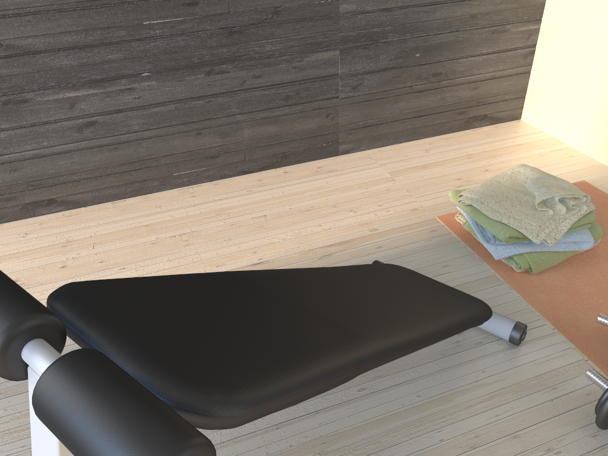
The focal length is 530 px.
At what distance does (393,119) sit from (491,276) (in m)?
1.03

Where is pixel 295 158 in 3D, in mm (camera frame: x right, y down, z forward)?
(-39, -317, 2413)

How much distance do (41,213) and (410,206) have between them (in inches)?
58.6

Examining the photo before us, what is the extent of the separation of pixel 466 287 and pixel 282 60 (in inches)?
45.6

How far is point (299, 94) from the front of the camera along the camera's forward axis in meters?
2.25

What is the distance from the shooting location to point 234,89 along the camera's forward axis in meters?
2.14

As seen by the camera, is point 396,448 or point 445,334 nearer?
point 445,334

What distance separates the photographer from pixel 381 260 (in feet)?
5.98

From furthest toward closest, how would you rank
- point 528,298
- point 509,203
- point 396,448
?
1. point 509,203
2. point 528,298
3. point 396,448

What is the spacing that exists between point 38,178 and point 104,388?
1824 mm

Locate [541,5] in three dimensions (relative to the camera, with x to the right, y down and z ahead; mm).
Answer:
(1102, -1031, 2440)

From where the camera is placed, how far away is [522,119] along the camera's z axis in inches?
108

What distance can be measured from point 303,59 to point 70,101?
921mm

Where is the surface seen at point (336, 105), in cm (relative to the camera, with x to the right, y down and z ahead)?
(14, -54, 235)

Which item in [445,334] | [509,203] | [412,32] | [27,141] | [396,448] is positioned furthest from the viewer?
[412,32]

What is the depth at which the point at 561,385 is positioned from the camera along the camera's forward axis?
137cm

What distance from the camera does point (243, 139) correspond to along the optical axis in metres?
2.27

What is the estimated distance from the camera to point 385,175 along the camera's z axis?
2318mm

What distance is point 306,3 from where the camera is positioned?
2.06m

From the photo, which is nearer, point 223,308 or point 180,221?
point 223,308

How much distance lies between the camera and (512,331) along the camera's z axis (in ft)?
4.77

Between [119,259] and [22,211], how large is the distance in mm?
546

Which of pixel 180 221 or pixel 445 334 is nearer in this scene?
pixel 445 334
